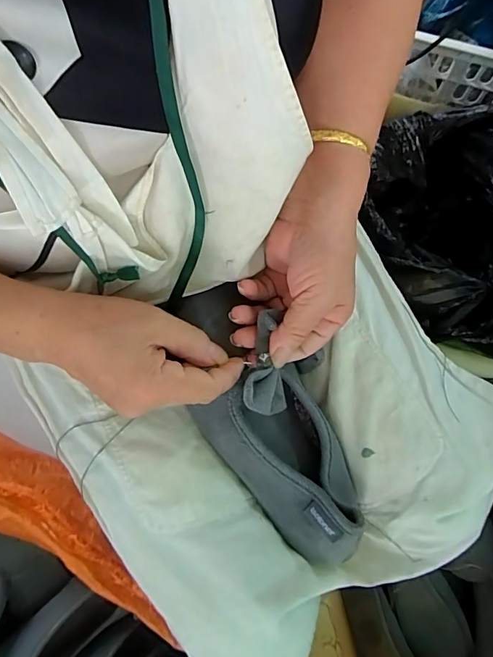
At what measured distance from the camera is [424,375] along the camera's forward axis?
349 mm

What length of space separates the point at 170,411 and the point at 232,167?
0.201 metres

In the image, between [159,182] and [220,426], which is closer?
[159,182]

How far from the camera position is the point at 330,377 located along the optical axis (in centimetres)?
35.7

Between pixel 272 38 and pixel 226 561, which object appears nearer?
pixel 272 38

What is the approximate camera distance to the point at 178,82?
184mm

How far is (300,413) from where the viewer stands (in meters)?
0.378

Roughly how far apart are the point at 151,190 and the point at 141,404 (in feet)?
0.432

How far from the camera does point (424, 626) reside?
2.137 ft

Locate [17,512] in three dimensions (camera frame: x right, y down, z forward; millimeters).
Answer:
(-247, 198, 469)

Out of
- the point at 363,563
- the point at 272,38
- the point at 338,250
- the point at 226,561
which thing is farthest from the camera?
the point at 363,563

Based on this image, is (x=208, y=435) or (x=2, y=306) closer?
(x=2, y=306)

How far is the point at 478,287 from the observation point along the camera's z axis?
21.25 inches

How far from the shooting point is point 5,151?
176 millimetres

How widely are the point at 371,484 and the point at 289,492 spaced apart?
0.069 meters

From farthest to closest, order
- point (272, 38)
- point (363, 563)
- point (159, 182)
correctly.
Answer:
point (363, 563), point (159, 182), point (272, 38)

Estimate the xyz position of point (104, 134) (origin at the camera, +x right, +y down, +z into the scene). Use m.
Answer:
(-0.068, -0.093, 0.202)

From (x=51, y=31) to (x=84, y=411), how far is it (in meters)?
0.260

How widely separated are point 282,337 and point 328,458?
0.370 feet

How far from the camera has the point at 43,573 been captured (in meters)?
0.551

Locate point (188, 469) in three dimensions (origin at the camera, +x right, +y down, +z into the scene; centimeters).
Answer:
(-4.4, 10.7, 32.9)

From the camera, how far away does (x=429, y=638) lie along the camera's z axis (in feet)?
2.127
